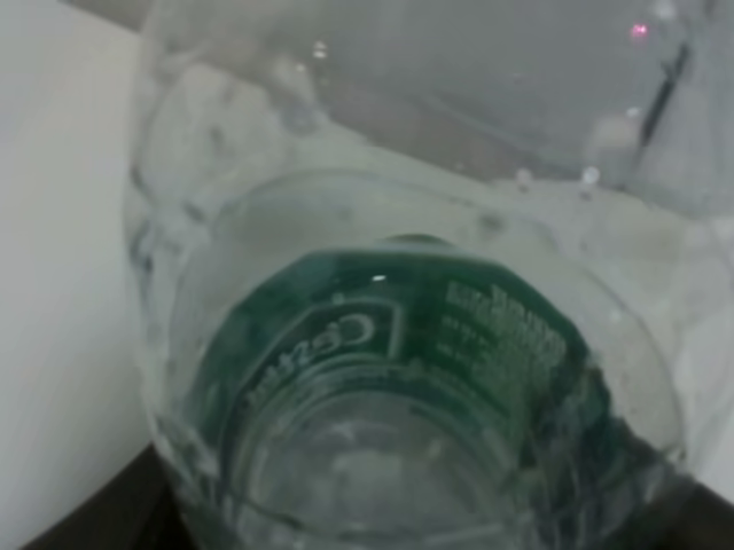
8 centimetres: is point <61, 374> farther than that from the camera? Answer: yep
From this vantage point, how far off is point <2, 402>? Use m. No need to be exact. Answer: 0.18 metres
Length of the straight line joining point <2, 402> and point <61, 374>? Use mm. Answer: 15 millimetres
